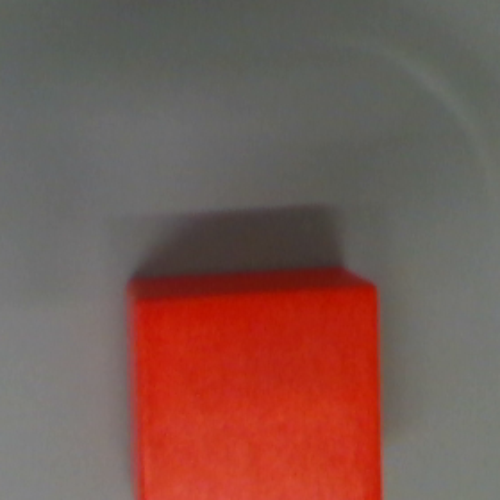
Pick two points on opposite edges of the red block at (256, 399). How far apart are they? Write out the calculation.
True size ≈ 4.3 cm
Opposite edges: (136, 405), (377, 395)
Size in pixels = √((377 - 136)² + (405 - 395)²) = 241 px
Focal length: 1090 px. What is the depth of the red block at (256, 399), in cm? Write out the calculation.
Depth = focal length · true size / size in pixels = 1090 · 4.3 / 241 = 19.4 cm
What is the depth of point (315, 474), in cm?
19.6
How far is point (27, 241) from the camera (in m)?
0.21
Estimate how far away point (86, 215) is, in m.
0.21
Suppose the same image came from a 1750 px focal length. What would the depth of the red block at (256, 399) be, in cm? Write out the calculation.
Depth = focal length · true size / size in pixels = 1750 · 4.3 / 241 = 31.2 cm
